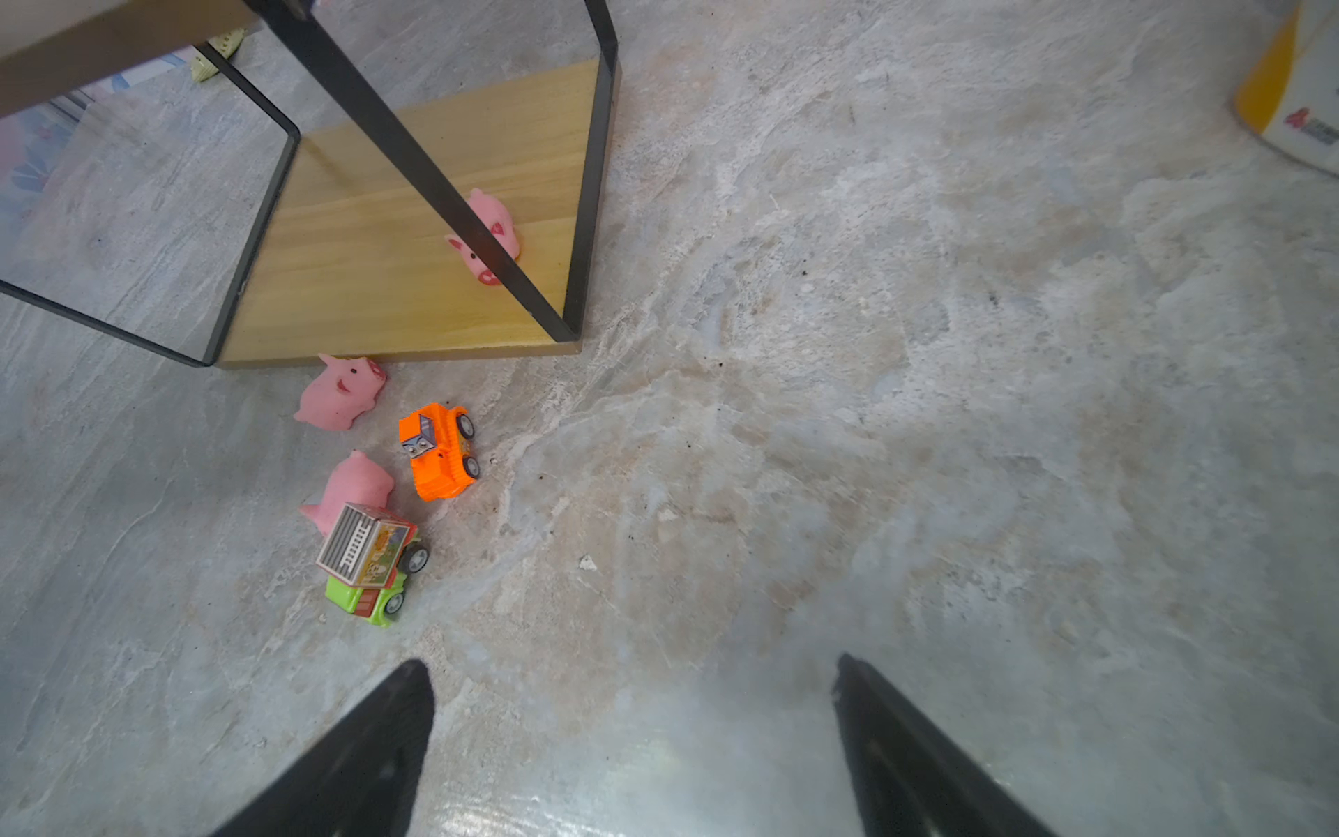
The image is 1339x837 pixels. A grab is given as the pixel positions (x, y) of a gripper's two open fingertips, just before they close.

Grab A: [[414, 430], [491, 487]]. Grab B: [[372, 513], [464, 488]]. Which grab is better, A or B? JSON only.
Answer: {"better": "A", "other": "finger_hits_object"}

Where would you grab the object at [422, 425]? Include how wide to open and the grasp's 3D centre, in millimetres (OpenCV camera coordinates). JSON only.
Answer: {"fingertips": [[422, 399], [478, 518]], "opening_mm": 80, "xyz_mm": [-98, 18, 249]}

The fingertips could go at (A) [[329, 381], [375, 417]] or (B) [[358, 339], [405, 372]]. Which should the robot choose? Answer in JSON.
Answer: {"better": "A", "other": "slips"}

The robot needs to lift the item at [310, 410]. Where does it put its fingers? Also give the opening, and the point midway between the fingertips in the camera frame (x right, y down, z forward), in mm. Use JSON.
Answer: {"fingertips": [[329, 474], [368, 333]], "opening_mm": 85, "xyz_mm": [-172, -10, 286]}

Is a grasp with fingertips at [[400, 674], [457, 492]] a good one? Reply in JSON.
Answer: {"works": false, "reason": "slips"}

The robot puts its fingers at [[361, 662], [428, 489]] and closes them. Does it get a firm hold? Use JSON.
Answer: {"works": true}

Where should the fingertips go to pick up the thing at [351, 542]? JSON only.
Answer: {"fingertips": [[348, 631], [424, 494]]}

